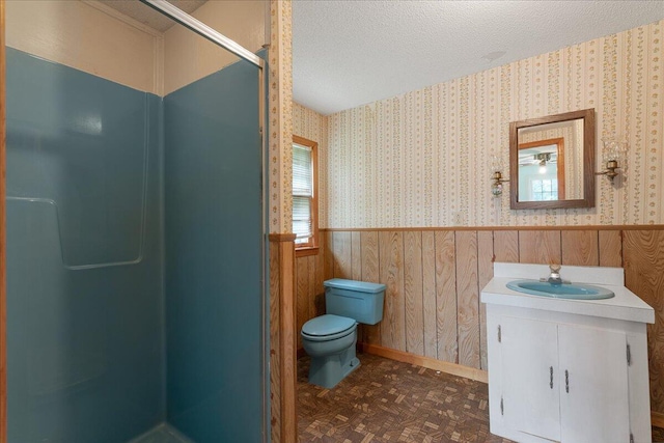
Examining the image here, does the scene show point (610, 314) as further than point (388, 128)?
No

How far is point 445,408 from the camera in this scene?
1.88m

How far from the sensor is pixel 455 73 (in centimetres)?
220

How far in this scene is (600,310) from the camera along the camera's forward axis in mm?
1393

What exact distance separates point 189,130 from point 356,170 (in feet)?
5.32

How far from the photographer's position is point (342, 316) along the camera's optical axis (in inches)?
99.1

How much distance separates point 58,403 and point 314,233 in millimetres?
2018

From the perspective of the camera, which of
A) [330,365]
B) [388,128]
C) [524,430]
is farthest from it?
[388,128]

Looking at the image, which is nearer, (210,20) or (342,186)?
(210,20)

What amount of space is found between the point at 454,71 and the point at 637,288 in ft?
6.01

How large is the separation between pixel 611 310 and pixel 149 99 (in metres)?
2.68

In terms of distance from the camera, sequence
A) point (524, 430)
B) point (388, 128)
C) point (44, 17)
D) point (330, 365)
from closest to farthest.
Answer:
point (44, 17) < point (524, 430) < point (330, 365) < point (388, 128)

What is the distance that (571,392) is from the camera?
1470 millimetres

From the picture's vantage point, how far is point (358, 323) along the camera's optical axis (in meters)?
2.59

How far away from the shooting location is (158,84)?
1720 millimetres

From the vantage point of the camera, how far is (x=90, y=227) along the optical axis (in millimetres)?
1479

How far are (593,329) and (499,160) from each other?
1.20 metres

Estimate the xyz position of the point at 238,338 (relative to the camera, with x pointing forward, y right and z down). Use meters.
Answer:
(1.37, -0.45, 0.56)

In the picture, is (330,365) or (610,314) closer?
(610,314)

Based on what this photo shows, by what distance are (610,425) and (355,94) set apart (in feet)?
8.67

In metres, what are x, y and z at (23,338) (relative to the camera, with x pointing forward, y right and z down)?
(1.25, -1.33, 0.51)

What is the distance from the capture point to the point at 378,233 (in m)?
2.69

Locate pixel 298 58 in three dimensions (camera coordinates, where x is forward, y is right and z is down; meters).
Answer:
(1.99, -0.23, -1.12)
